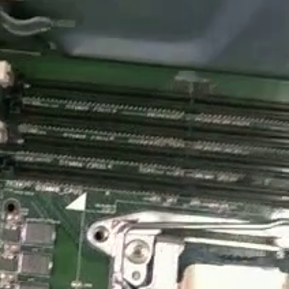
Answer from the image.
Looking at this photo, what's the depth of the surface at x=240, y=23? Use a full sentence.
The surface at x=240, y=23 sits 176 mm from the camera.
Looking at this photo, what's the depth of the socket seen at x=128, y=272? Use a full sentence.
The socket seen at x=128, y=272 sits 185 mm from the camera.
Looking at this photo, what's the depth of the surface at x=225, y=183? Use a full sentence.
The surface at x=225, y=183 sits 198 mm from the camera.
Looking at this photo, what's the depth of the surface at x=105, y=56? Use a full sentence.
The surface at x=105, y=56 sits 203 mm from the camera.
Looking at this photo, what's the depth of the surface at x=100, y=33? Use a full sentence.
The surface at x=100, y=33 sits 192 mm from the camera.
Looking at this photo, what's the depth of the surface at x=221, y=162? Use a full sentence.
The surface at x=221, y=162 sits 200 mm from the camera.
